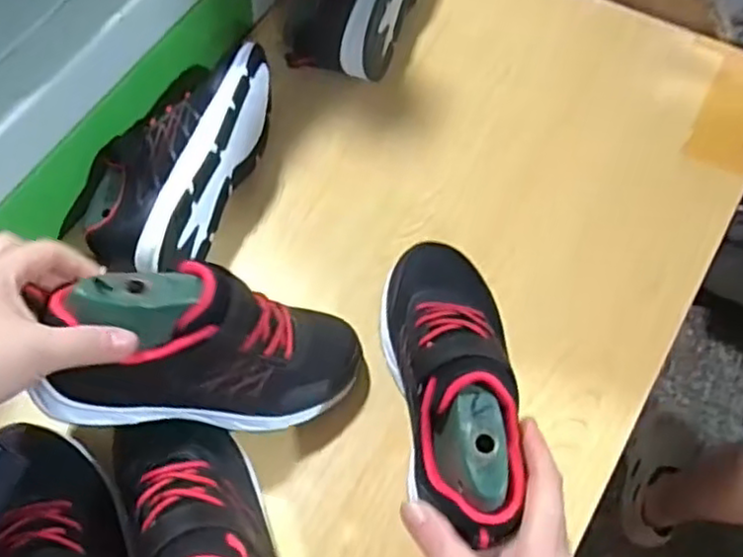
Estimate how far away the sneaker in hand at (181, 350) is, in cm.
44.1
